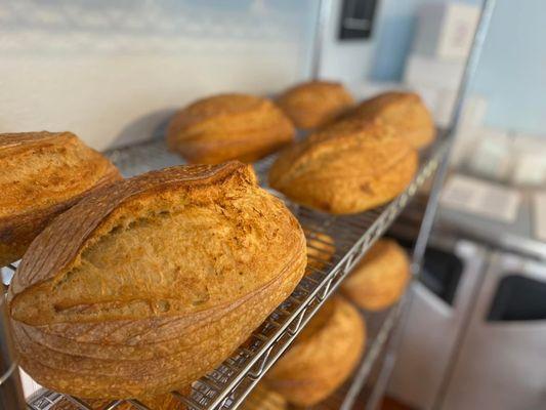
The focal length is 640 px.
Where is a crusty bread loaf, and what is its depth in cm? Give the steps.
Pixel: (154, 281)
Endpoints: (18, 349), (289, 213)
Size in pixels = √((289 − 18)² + (349 − 213)²) = 303 px
Real size ≈ 22.0 cm
Depth = focal length × real size / size in pixels = 640 × 22.0 / 303 = 46.5 cm
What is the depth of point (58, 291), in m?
0.447
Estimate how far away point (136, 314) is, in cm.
45.3
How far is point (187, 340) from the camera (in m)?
0.465
